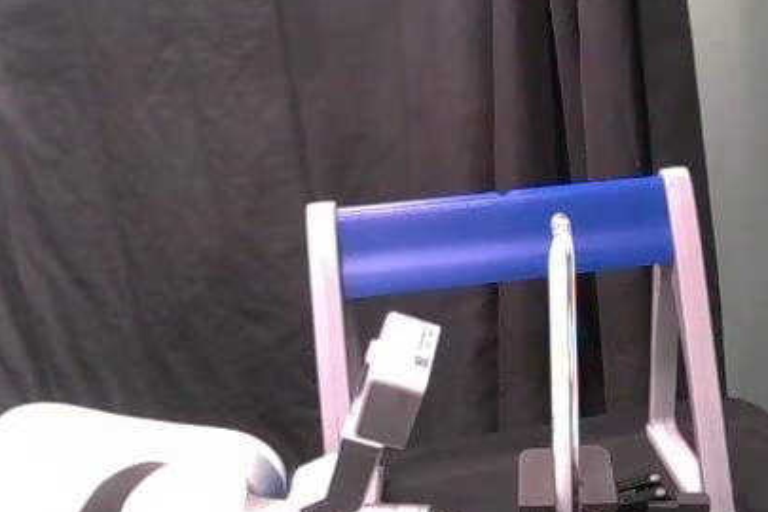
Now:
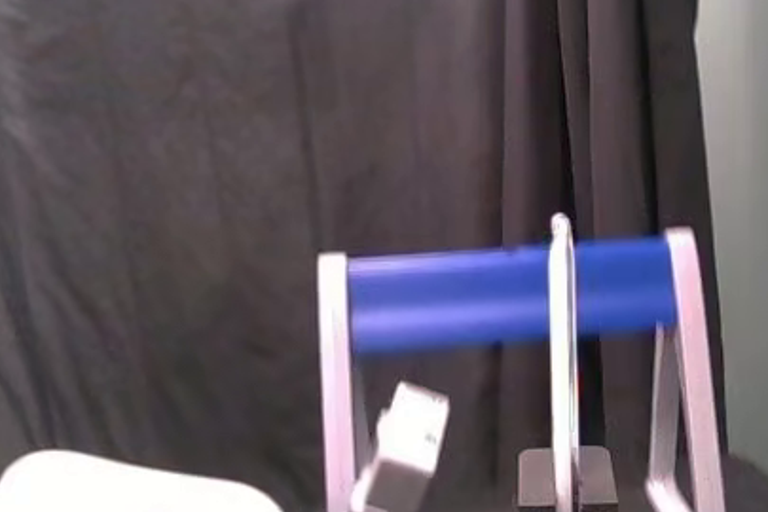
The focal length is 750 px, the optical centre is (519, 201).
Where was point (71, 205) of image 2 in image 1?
[57, 176]
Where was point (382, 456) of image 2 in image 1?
[371, 378]
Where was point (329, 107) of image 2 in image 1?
[315, 66]
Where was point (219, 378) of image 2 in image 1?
[215, 344]
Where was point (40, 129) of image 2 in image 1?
[22, 99]
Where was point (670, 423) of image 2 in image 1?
[669, 366]
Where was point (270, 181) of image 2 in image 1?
[258, 144]
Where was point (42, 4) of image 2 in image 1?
out of view
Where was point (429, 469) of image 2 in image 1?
[420, 390]
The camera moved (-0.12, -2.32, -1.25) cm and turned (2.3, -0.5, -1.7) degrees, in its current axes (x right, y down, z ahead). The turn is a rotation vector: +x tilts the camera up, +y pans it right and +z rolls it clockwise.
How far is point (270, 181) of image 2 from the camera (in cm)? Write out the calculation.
In image 1: (258, 144)
Lens distortion: small
Corrected for the turn = (258, 144) rotated by (-2.3, 0.5, 1.7) degrees = (267, 167)
Parallax in y = 167 - 181 = -14 px
Pixels from centre = 167 - 201 = -34 px
Depth = (focal length × move down - pixels from centre × move ahead) / parallax = (750 × (-2.32) - (-34) × (-1.25)) / (-14) = (-1740 - 42.5) / (-14) = -1782.5 / (-14) = 127.3 cm
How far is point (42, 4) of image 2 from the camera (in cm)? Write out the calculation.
In image 1: out of view, so can't triangulate
Depth by eye ≈ 131.2 cm
